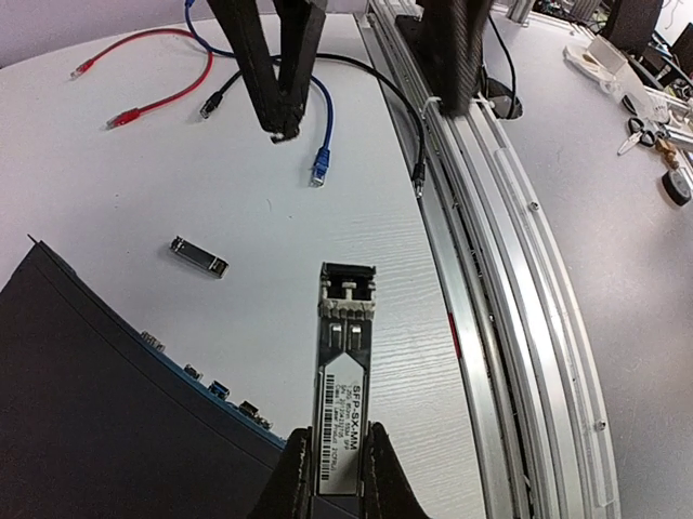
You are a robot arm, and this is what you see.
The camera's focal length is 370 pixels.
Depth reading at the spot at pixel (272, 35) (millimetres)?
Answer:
Roughly 480 millimeters from the viewpoint.
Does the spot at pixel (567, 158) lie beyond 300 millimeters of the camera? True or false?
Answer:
true
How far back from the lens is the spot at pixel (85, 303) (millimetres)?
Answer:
Looks like 245 millimeters.
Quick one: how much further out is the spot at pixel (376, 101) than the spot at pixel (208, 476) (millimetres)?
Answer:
Roughly 225 millimeters farther from the camera.
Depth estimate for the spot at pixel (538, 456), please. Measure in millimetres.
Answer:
About 258 millimeters from the camera.
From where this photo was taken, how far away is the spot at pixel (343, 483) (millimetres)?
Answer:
Maybe 65 millimeters.
